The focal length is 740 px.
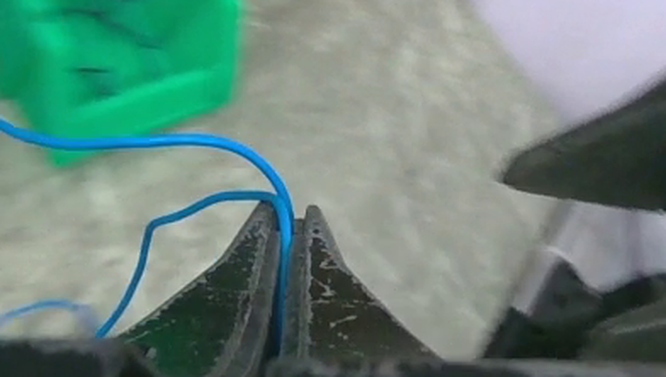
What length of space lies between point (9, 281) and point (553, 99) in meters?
0.582

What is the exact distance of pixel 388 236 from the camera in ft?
1.714

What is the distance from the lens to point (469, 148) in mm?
619

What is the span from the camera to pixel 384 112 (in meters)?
0.570

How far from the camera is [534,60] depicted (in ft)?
2.478

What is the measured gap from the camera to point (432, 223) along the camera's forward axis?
55.8 centimetres

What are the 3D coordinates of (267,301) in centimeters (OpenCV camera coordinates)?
(-0.8, 1.4, 9.7)

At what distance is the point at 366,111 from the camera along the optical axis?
1.819 ft

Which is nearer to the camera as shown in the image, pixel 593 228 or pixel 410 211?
pixel 410 211

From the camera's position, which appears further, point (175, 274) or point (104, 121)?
point (175, 274)

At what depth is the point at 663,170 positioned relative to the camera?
0.812 ft

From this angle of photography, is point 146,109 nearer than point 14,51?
No

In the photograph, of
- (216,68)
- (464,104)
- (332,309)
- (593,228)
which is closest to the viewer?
(332,309)

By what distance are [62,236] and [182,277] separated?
0.230ft

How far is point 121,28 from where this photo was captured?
0.437 metres

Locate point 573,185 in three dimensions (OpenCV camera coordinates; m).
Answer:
(0.079, -0.001, 0.244)

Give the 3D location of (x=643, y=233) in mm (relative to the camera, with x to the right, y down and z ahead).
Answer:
(311, 44, 742)

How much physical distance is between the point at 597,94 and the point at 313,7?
1.106ft

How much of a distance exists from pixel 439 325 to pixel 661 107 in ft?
1.047

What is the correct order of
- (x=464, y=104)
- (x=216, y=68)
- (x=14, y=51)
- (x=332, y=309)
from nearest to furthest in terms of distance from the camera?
(x=332, y=309) < (x=14, y=51) < (x=216, y=68) < (x=464, y=104)

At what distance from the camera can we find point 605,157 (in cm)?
23.7

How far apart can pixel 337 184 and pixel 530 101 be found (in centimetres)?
28.9

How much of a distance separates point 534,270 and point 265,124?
0.266 meters
